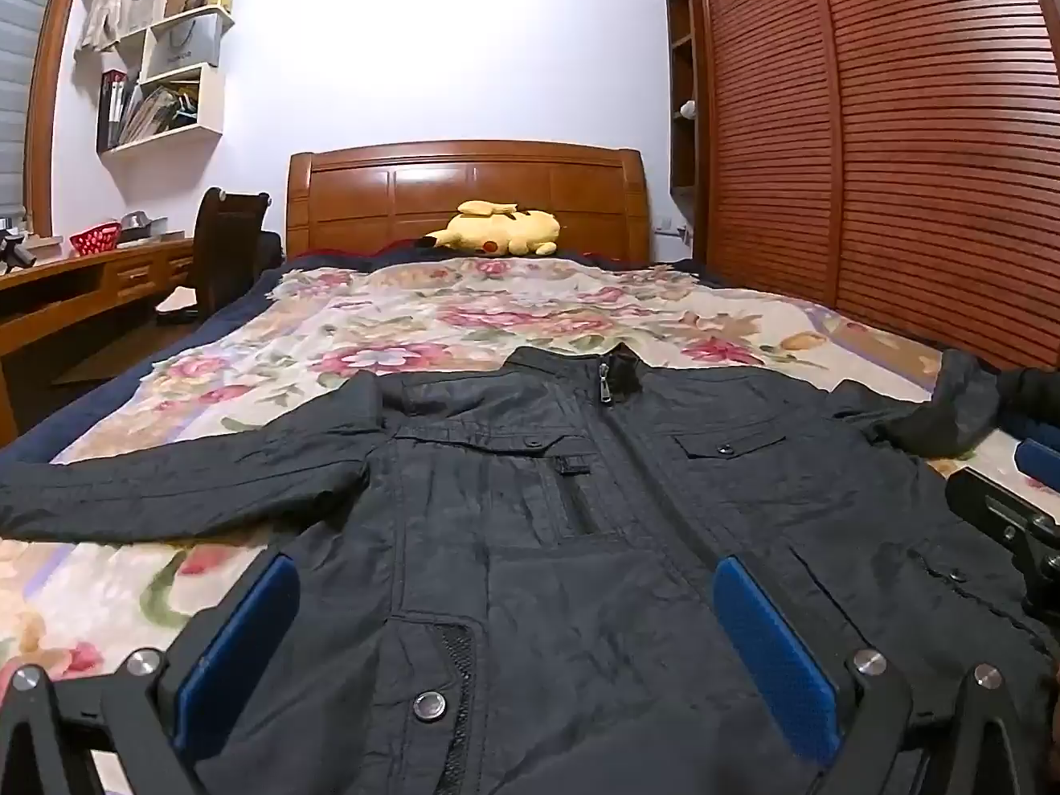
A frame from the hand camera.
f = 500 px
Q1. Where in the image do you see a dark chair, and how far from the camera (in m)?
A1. (224, 248), 1.145 metres

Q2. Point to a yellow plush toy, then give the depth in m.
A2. (498, 228), 1.608 metres

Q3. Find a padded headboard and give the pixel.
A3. No padded headboard in view.

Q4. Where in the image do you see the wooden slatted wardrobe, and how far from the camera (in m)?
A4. (874, 120), 0.734 metres

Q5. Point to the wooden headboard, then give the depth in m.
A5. (469, 191), 1.750 metres

